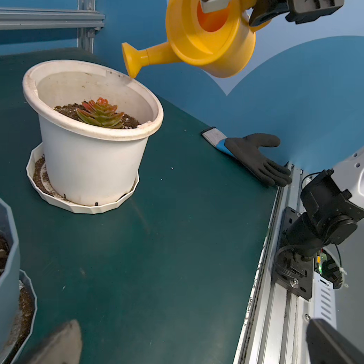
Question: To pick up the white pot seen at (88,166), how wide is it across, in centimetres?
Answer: About 16 centimetres.

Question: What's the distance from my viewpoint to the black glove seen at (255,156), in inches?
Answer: About 23 inches.

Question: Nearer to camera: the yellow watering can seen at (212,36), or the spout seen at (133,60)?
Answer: The yellow watering can.

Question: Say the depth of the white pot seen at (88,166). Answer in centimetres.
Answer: About 29 centimetres.

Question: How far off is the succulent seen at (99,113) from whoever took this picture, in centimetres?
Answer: About 31 centimetres.

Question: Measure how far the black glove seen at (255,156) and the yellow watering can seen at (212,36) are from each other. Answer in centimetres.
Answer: About 34 centimetres.

